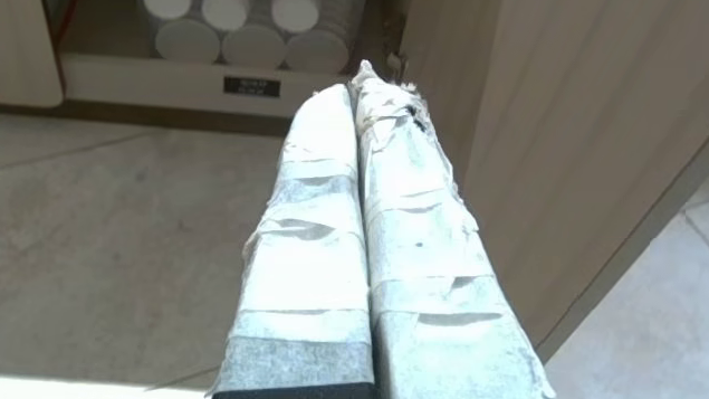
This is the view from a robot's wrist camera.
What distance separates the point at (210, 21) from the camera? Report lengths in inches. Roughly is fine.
34
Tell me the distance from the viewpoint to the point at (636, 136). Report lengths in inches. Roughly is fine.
15
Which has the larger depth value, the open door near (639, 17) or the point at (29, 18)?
point at (29, 18)
